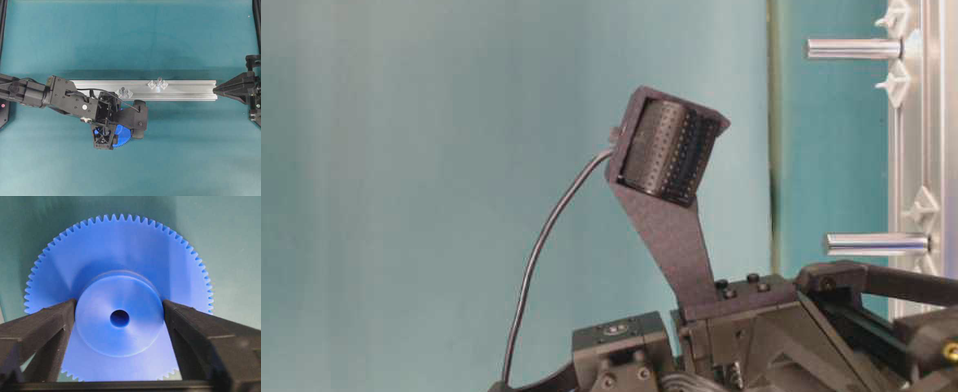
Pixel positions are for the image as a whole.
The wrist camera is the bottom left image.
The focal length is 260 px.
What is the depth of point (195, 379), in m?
0.121
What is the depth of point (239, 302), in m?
0.191
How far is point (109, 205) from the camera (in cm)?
16.5
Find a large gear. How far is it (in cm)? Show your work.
Location: (119, 249)
Opposite edges: (25, 298), (211, 296)
Size in the image = √((211 − 25)² + (298 − 296)²) = 186 px
True size ≈ 12.3 cm
Depth = focal length × true size / size in the image = 260 × 12.3 / 186 = 17.2 cm
